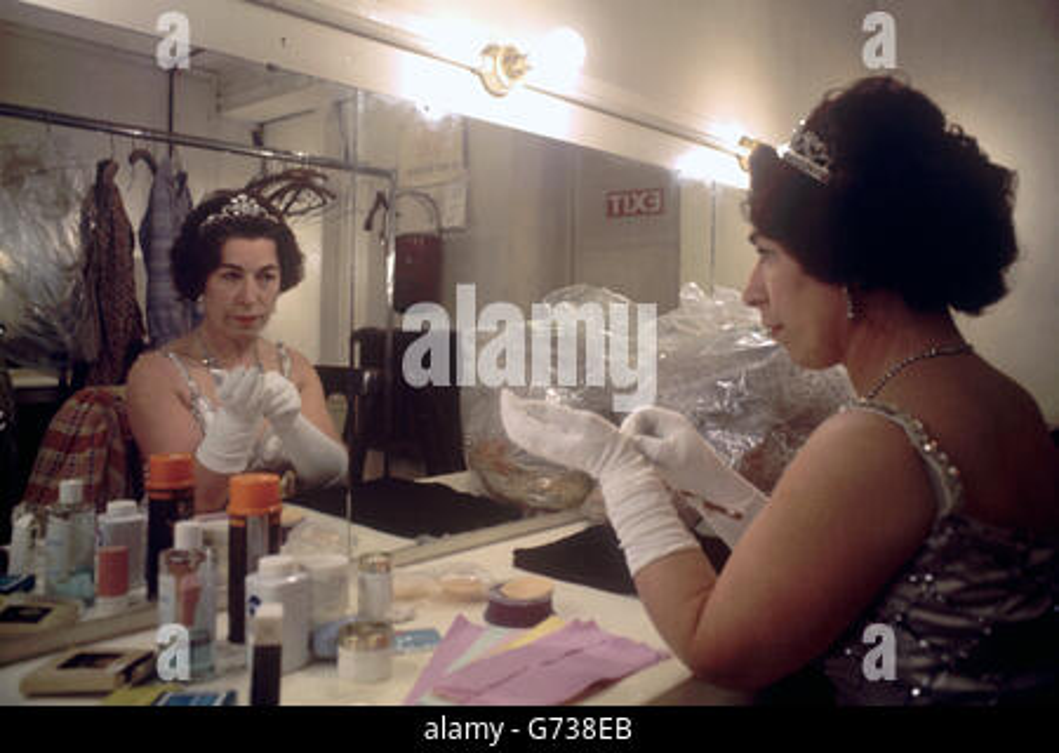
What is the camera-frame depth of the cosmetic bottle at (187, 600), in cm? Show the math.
Edge pixels: (187, 520), (185, 681)
Physical size parallel to the image plane ≈ 18.3 cm
Size in pixels = √((187 − 185)² + (681 − 520)²) = 161 px
Focal length ≈ 790 px
Distance from the camera = focal length × physical size ÷ size in pixels = 790 × 18.3 ÷ 161 = 89.8 cm
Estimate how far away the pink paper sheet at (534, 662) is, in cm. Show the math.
Edge pixels: (433, 696), (662, 653)
Physical size parallel to the image plane ≈ 26.7 cm
Size in pixels = √((662 − 433)² + (696 − 653)²) = 233 px
Distance from the camera = focal length × physical size ÷ size in pixels = 790 × 26.7 ÷ 233 = 90.5 cm
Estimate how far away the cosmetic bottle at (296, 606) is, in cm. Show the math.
Edge pixels: (285, 555), (284, 674)
Physical size parallel to the image plane ≈ 13.8 cm
Size in pixels = √((285 − 284)² + (674 − 555)²) = 119 px
Distance from the camera = focal length × physical size ÷ size in pixels = 790 × 13.8 ÷ 119 = 91.6 cm
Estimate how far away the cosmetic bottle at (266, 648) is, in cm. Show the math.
Edge pixels: (268, 603), (265, 705)
Physical size parallel to the image plane ≈ 10.3 cm
Size in pixels = √((268 − 265)² + (705 − 603)²) = 102 px
Distance from the camera = focal length × physical size ÷ size in pixels = 790 × 10.3 ÷ 102 = 79.8 cm
